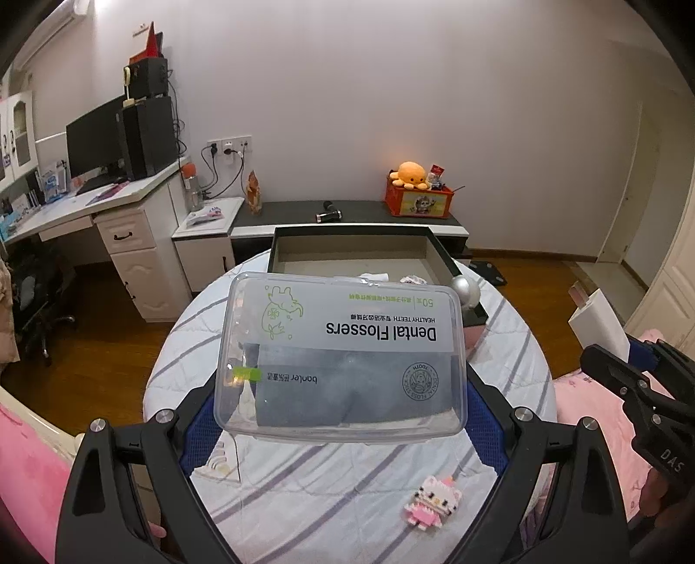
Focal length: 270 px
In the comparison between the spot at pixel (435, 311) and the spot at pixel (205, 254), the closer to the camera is the spot at pixel (435, 311).
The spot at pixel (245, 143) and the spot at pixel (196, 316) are 1.165 meters apart.
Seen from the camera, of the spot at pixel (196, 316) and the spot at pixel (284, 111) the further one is the spot at pixel (284, 111).
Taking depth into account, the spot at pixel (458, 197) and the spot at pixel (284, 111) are 1.143 meters apart.
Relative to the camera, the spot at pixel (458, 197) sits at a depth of 1.518 meters.
